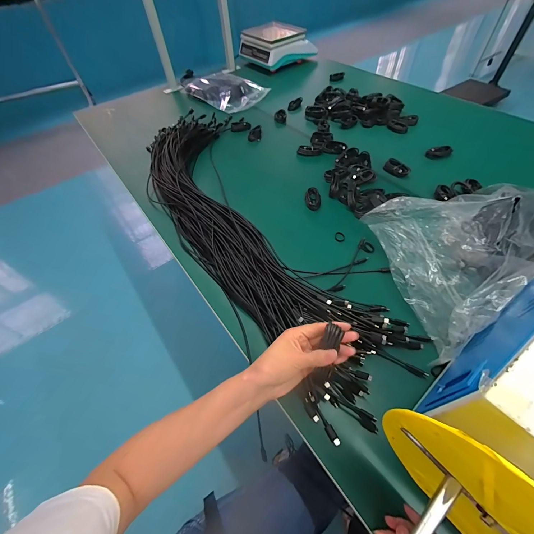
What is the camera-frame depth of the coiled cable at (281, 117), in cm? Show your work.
Edge pixels: (280, 109), (280, 124)
True span across the view ≈ 5.9 cm
Apparent span = 124 - 109 = 15 px
Focal length ≈ 260 px
Distance from the camera = focal length × true span / apparent span = 260 × 5.9 / 15 = 102.3 cm
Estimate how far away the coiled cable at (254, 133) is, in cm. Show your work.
Edge pixels: (257, 125), (257, 141)
True span across the view ≈ 6.0 cm
Apparent span = 141 - 125 = 16 px
Distance from the camera = focal length × true span / apparent span = 260 × 6.0 / 16 = 97.5 cm
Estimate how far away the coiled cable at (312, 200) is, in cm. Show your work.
Edge pixels: (312, 187), (312, 211)
True span across the view ≈ 6.7 cm
Apparent span = 211 - 187 = 24 px
Distance from the camera = focal length × true span / apparent span = 260 × 6.7 / 24 = 72.6 cm
